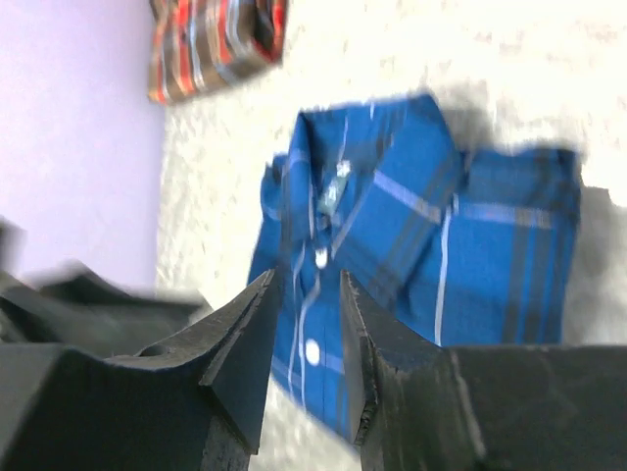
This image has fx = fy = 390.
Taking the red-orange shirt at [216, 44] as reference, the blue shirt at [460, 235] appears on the right side in the photo.
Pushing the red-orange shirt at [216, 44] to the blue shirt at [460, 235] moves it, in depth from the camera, closer
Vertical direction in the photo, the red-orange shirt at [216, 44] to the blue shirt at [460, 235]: down.
